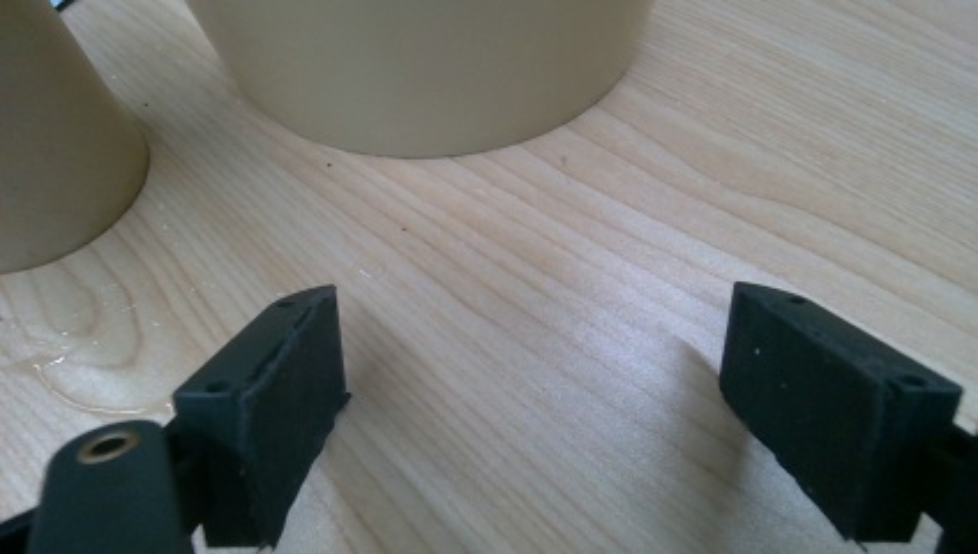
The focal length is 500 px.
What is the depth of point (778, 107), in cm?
14.1
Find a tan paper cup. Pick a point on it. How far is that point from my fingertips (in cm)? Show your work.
Where the fingertips would meet: at (527, 306), depth ≈ 11.2 cm
Tan paper cup: at (395, 77), depth ≈ 11.0 cm
Forward = object depth − fingertip depth = 11.0 − 11.2 = -0.2 cm
Right of the fingertips ≈ -2.9 cm
Down from the fingertips ≈ -5.0 cm
Total distance = √(forward² + right² + down²) = √((-0.2)² + (-2.9)² + (-5.0)²) = 5.8 cm
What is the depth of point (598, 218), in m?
0.123
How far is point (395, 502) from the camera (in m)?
0.092
